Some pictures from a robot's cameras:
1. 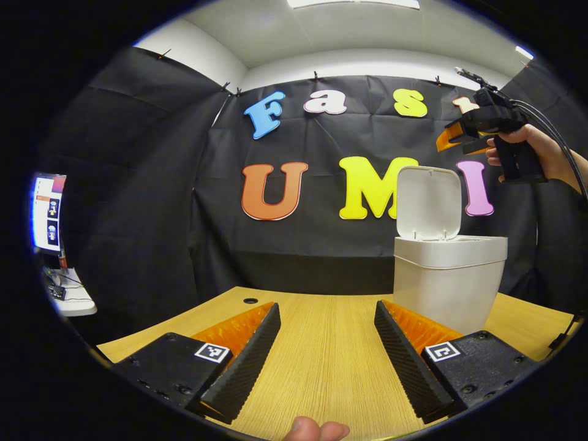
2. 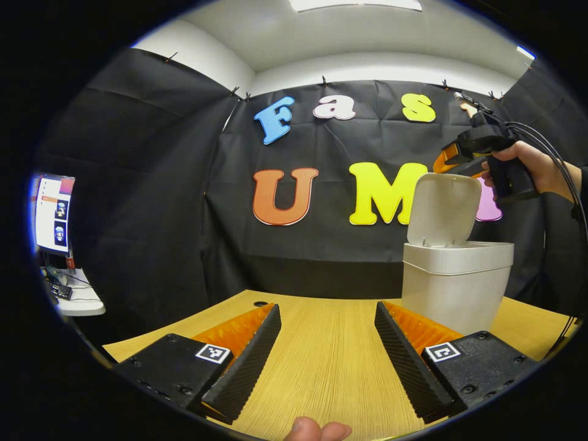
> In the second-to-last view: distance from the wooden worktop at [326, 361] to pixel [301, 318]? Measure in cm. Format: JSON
{"result_cm": 20.1}
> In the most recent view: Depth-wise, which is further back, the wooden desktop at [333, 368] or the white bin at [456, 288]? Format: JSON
{"result": "wooden desktop"}
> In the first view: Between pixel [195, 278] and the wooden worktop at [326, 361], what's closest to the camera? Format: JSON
{"result": "wooden worktop at [326, 361]"}
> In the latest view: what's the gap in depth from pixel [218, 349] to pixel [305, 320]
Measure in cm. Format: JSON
{"result_cm": 42.7}
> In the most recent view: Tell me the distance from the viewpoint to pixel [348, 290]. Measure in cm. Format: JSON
{"result_cm": 67.1}
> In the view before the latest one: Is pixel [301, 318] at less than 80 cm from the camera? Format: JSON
{"result": true}
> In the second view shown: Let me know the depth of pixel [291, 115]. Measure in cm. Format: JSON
{"result_cm": 92.5}
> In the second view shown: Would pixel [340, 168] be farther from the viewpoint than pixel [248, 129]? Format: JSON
{"result": false}
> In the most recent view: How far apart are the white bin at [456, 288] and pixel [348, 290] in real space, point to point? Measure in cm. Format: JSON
{"result_cm": 50.8}
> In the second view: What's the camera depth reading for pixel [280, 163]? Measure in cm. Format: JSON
{"result_cm": 89.1}
